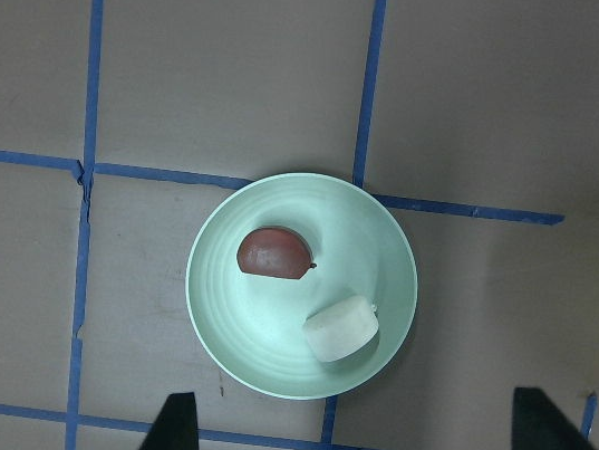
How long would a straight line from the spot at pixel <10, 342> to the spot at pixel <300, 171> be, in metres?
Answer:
0.315 metres.
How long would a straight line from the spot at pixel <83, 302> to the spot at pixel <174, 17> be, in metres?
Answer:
0.269 metres.
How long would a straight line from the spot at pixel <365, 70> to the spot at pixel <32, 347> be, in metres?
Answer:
0.397 metres.
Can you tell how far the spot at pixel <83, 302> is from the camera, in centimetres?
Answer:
48.3 centimetres.
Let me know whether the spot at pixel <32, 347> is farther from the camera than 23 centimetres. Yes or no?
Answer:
Yes.
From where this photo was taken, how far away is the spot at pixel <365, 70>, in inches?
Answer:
17.6 inches.
